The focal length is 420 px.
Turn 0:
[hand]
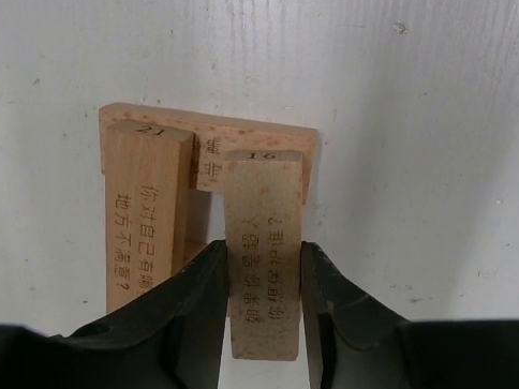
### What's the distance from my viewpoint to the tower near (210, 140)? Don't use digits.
fourteen centimetres

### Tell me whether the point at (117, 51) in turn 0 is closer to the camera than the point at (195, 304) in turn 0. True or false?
false

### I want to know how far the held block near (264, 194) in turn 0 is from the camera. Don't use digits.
thirteen centimetres

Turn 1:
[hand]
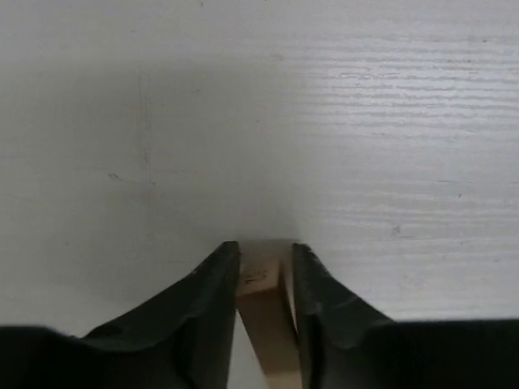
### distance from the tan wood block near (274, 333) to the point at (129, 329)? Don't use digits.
six centimetres

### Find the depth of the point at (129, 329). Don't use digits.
eight centimetres

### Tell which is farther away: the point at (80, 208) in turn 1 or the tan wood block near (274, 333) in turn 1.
the point at (80, 208) in turn 1

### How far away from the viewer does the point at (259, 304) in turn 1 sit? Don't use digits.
thirteen centimetres

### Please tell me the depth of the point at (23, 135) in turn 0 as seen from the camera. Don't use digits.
seventeen centimetres

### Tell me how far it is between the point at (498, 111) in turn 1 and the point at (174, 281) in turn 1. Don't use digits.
thirteen centimetres

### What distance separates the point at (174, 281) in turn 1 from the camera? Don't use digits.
fifteen centimetres

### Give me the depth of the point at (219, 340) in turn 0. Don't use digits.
thirteen centimetres

